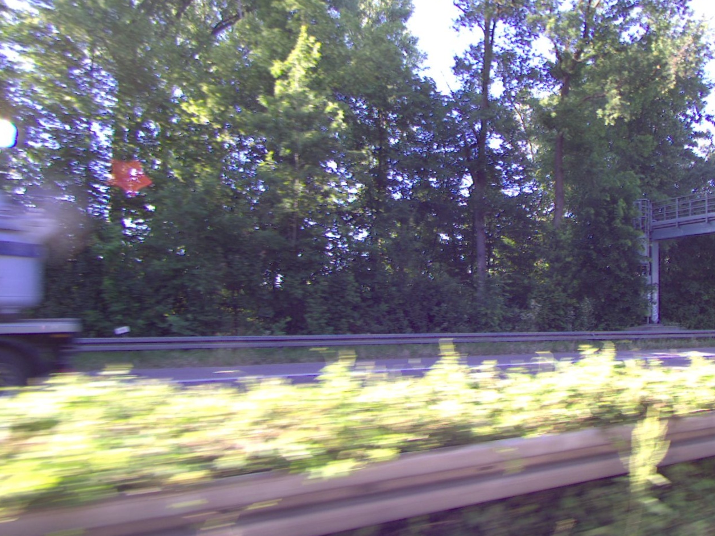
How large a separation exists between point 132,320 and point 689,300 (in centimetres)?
2886

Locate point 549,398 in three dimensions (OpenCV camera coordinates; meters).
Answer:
(1.13, 0.73, 3.16)

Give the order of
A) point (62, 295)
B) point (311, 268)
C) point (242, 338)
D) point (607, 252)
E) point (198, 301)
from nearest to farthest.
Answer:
point (62, 295) < point (242, 338) < point (198, 301) < point (311, 268) < point (607, 252)

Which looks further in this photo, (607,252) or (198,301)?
(607,252)

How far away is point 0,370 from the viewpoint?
5.61m

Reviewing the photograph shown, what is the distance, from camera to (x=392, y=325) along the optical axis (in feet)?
70.4

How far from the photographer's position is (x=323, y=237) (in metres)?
19.6

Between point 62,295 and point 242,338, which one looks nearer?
point 62,295

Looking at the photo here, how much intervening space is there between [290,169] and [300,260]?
9.82ft

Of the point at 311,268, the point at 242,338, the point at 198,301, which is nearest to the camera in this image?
the point at 242,338

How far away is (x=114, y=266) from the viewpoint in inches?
395

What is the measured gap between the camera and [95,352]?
21.1 feet

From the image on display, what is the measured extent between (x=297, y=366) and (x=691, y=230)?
2082 cm

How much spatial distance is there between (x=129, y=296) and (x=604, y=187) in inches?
928

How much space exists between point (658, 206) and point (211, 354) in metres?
24.8

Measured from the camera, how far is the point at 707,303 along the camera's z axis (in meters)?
29.4

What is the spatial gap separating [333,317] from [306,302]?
271cm

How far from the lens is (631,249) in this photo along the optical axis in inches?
1054

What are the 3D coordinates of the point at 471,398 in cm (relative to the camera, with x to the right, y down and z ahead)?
(71, 78, 339)

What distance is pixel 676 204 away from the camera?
30589 mm

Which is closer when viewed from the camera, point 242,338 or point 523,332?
point 242,338

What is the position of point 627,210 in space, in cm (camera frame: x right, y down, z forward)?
(1330, -276, 2647)

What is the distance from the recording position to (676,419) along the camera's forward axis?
11.3ft
